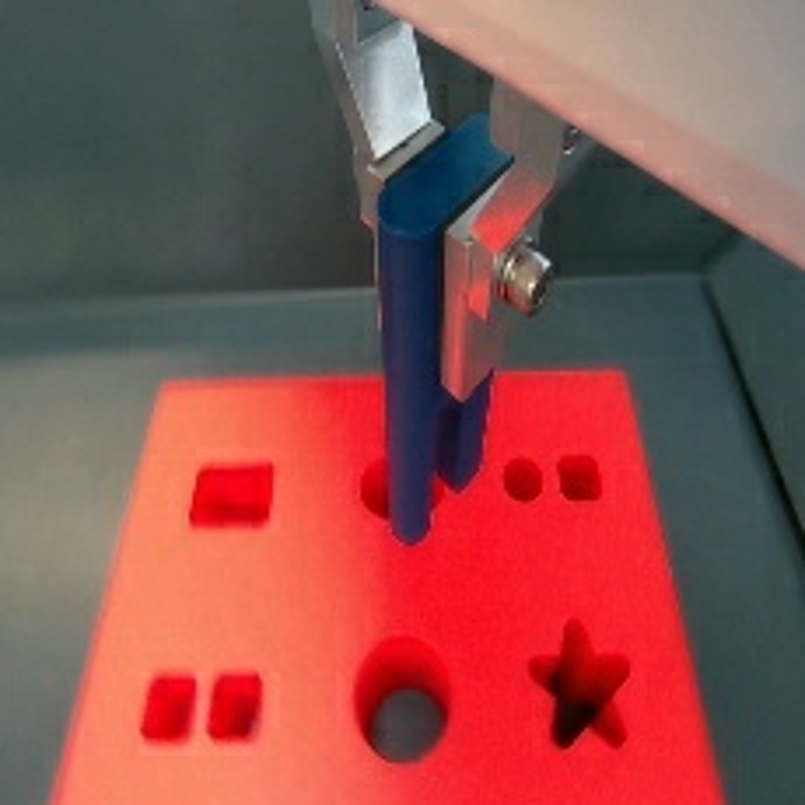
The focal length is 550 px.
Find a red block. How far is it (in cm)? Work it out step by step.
Pixel: (540, 617)
Edges: (99, 633), (684, 633)
Apparent size = 684 − 99 = 585 px
Real size ≈ 22.8 cm
Depth = focal length × real size / apparent size = 550 × 22.8 / 585 = 21.4 cm
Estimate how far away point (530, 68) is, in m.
0.076
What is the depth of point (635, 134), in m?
0.071
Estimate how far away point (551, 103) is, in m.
0.076
